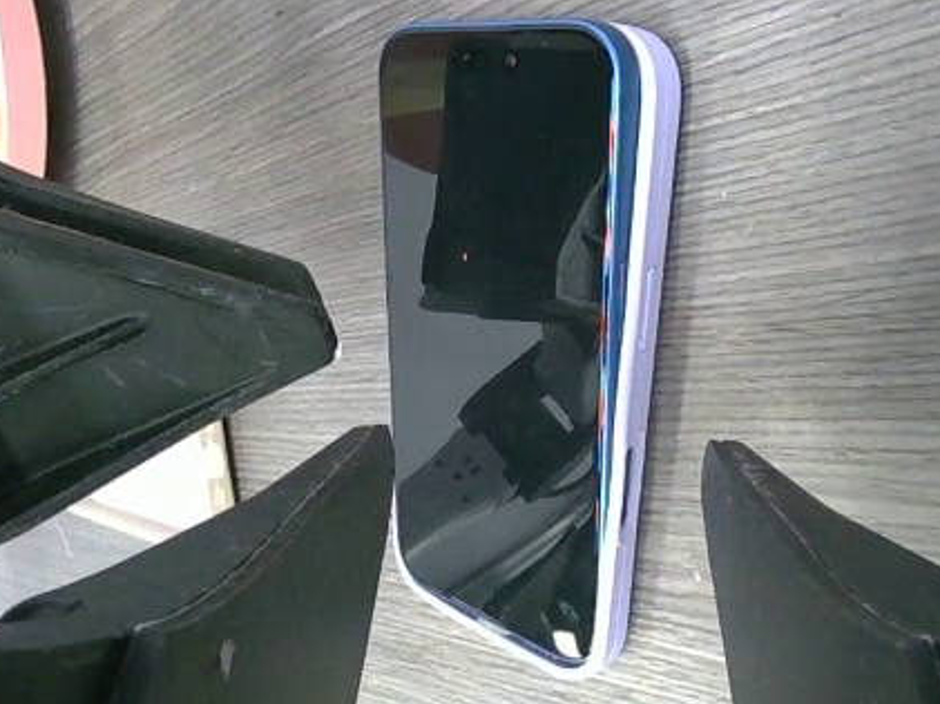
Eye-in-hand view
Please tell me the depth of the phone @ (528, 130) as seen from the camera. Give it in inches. 7.2 inches
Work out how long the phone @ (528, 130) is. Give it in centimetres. 14.8 centimetres
